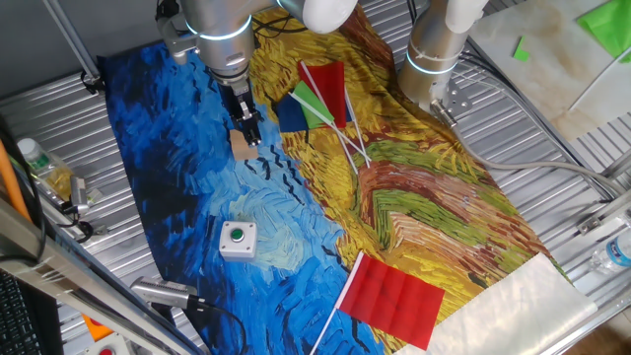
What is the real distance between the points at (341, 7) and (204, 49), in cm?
22.6
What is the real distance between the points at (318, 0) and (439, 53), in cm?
50.4
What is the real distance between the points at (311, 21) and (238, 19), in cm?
11.5
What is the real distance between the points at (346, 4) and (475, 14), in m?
0.433
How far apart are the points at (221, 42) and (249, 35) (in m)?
0.056
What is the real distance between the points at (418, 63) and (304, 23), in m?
0.509
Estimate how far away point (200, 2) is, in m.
0.623
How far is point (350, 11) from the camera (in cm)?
66.1
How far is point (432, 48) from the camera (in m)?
1.022
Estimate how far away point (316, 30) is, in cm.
64.8
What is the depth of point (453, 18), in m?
0.928
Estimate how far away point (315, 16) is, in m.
0.624
